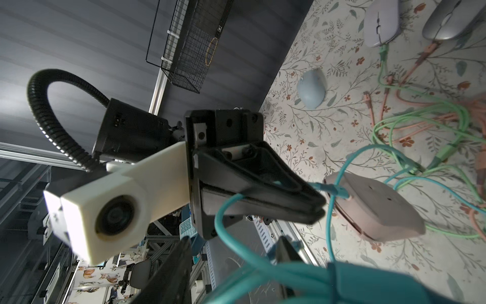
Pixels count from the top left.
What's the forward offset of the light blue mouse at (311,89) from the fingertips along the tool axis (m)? Around 0.403 m forward.
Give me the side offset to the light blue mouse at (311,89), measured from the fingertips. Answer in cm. Approximately 19.5 cm to the right.
